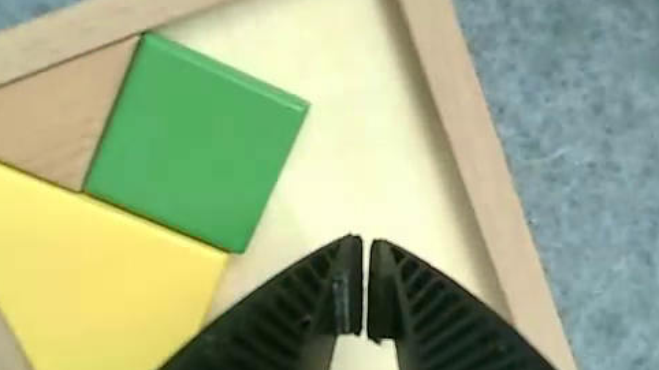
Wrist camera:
Which side of the image centre has room free of the green square, left or right?
Answer:
Right
Right or left: which direction should I push the green square to widen its gap from the photo's centre line?
Answer:
Left
